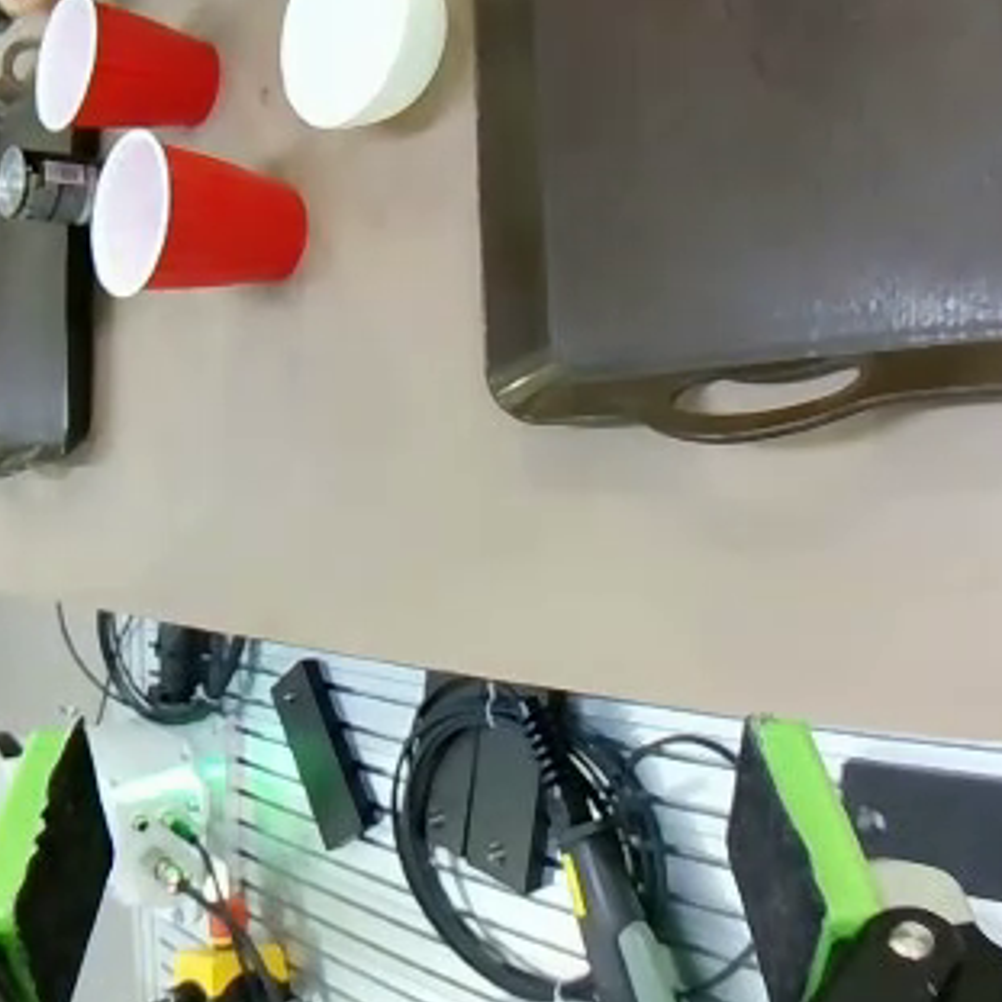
Is the cup narrow enough to be grasped by fingers that can open only to 4cm? True or false?
false
To sit in the horizontal centre of the image, should the cup move right or left?
right
